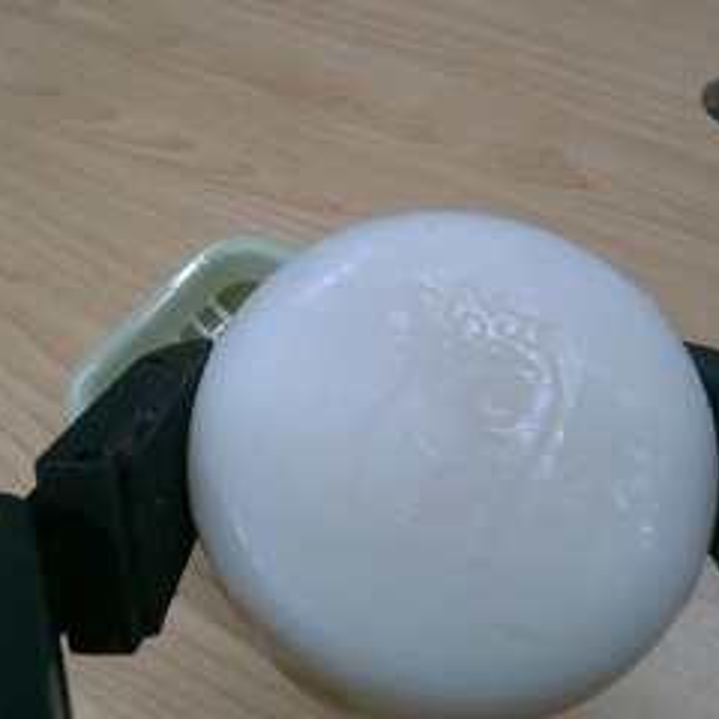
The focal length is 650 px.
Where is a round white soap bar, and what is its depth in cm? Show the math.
Position in the image: (456, 465)
Opposite edges: (190, 465), (714, 465)
Size in pixels = 714 − 190 = 524 px
Actual size ≈ 6.2 cm
Distance = focal length × actual size ÷ size in pixels = 650 × 6.2 ÷ 524 = 7.7 cm
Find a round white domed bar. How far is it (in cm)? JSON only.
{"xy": [456, 561], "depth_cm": 7.0}
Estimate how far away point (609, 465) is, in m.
0.072
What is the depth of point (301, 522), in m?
0.072
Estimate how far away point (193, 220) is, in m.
0.265
